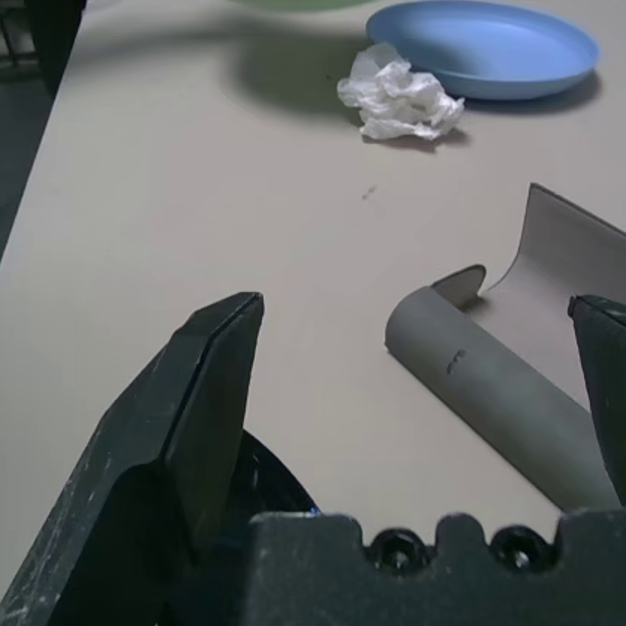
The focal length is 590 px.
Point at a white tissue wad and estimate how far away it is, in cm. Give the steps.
Location: (400, 102)
Edges: (351, 71), (441, 136)
Apparent size = √((441 - 351)² + (136 - 71)²) = 111 px
Real size ≈ 7.3 cm
Depth = focal length × real size / apparent size = 590 × 7.3 / 111 = 38.8 cm
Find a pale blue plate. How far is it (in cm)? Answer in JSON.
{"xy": [490, 50], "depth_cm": 51.4}
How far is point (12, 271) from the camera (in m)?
0.263
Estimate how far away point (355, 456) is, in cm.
20.4
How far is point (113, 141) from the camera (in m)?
0.360
